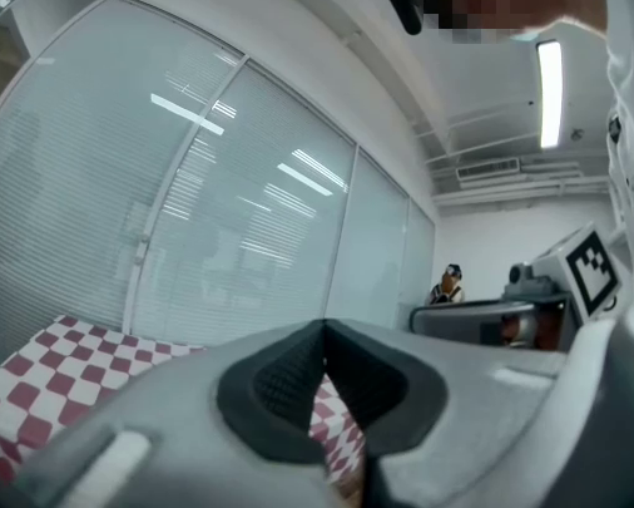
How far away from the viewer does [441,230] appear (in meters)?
2.840

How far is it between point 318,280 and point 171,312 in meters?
0.857

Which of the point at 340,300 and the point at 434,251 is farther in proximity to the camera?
the point at 434,251

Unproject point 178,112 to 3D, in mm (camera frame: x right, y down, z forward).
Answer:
(-671, -654, 627)

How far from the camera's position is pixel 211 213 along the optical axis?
0.816 m

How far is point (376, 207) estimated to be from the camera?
1659 millimetres

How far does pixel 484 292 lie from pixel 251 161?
3207 millimetres

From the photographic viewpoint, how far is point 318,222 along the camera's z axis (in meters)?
1.234

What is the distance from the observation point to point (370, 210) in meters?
1.598

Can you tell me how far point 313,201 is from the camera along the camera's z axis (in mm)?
1201

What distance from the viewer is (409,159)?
2115 mm

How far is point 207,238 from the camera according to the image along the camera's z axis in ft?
2.672

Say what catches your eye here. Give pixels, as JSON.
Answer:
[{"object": "checked table", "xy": [45, 359]}, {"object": "glass wall", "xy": [184, 185]}]

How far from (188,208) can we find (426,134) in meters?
2.901

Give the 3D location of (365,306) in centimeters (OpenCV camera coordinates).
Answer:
(41.1, 45.8, 159.7)

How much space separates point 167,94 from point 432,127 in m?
2.803

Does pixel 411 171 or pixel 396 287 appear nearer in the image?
pixel 396 287

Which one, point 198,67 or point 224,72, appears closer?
point 198,67
